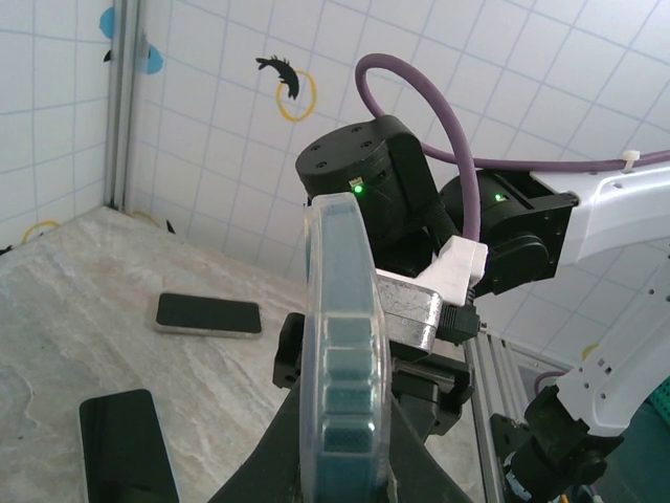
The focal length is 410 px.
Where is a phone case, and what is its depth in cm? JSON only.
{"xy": [340, 346], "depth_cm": 6.0}
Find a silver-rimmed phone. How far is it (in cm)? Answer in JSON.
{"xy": [209, 314], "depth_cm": 58.5}
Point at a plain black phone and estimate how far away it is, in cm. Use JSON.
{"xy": [131, 451], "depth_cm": 39.3}
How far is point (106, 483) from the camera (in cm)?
36.3
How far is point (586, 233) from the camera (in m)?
0.270
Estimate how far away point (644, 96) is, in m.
0.590
